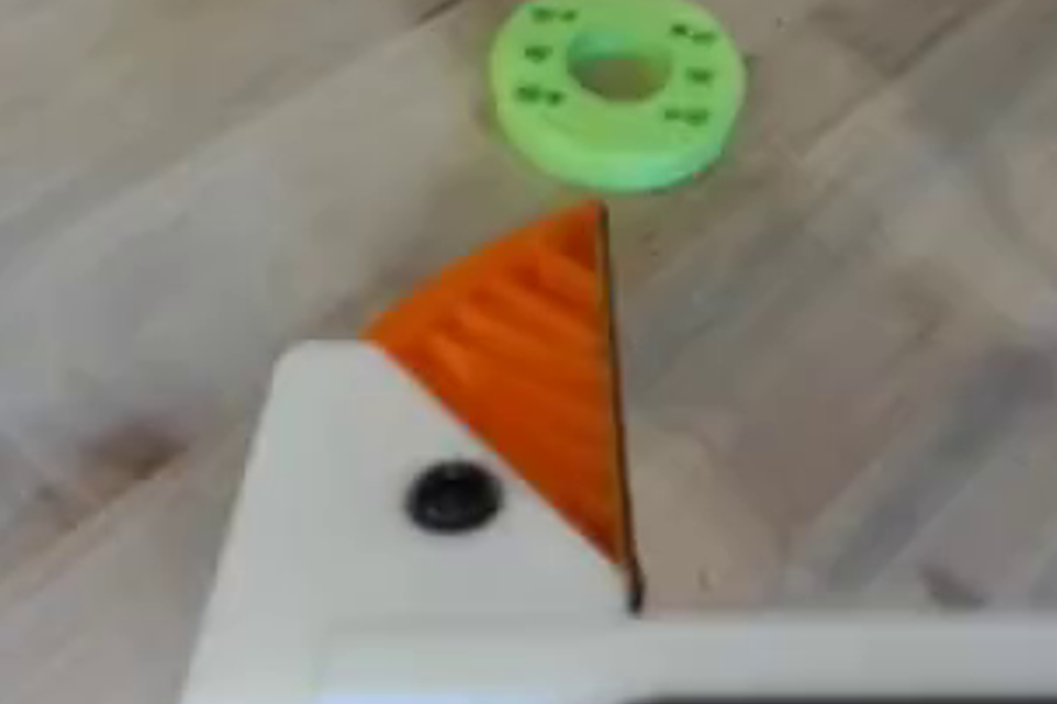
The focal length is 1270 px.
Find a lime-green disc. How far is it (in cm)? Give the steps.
Pixel: (617, 68)
Endpoints: (491, 85), (743, 85)
Span in the image = 743 − 491 = 252 px
Real span ≈ 8.8 cm
Depth = focal length × real span / span in the image = 1270 × 8.8 / 252 = 44.3 cm
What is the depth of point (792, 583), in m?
0.364
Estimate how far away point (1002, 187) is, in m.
0.457
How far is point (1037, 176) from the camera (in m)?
0.462
